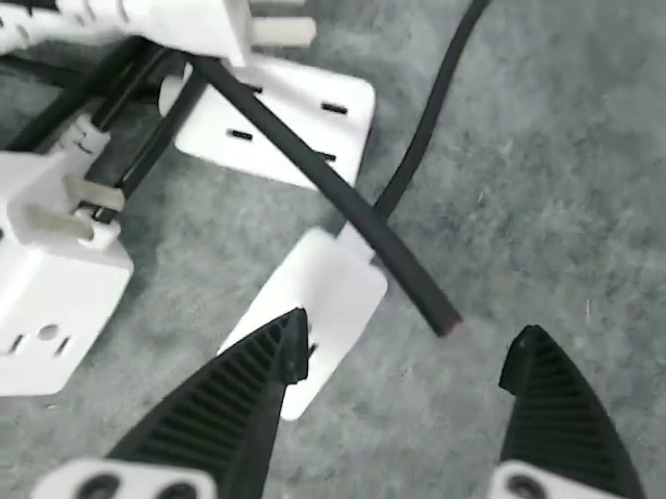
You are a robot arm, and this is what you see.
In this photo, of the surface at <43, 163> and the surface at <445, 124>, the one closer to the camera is the surface at <43, 163>.
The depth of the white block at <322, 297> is 13cm.
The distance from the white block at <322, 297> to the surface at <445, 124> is 6cm.
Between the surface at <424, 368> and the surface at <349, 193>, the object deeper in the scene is the surface at <424, 368>.
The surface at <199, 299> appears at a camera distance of 15cm.
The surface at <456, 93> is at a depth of 14cm.
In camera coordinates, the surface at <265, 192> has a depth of 14cm.
